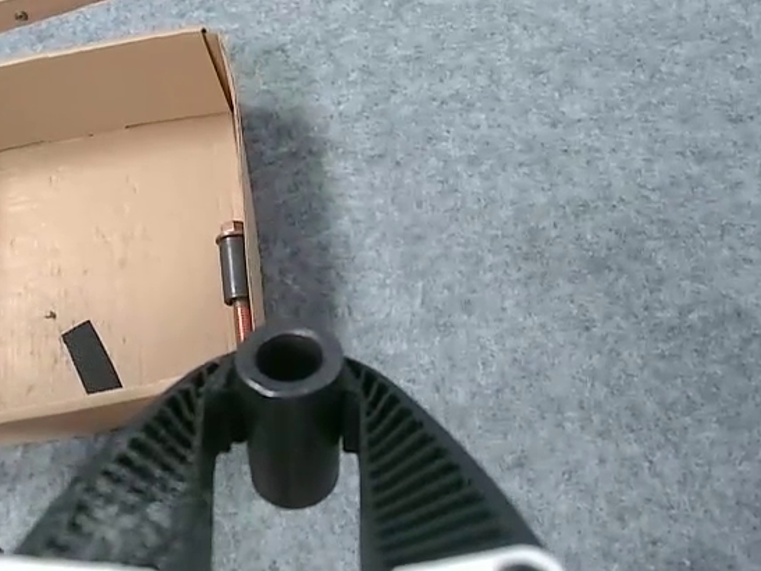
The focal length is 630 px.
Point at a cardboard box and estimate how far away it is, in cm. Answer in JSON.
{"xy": [67, 183], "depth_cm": 36.7}
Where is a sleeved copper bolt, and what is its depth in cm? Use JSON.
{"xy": [231, 238], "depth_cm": 32.5}
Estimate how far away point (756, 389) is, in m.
0.295
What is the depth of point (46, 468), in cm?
31.8
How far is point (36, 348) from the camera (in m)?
0.338
